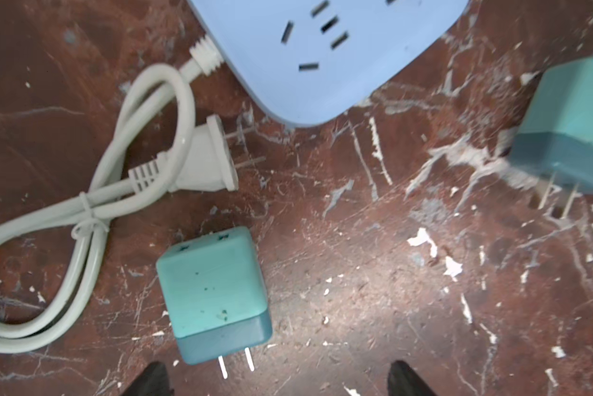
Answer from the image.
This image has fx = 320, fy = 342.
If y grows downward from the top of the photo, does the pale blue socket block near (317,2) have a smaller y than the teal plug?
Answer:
yes
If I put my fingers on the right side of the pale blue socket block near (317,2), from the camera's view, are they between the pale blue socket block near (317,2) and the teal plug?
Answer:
no
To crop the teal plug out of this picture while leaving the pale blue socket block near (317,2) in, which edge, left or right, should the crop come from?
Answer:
left
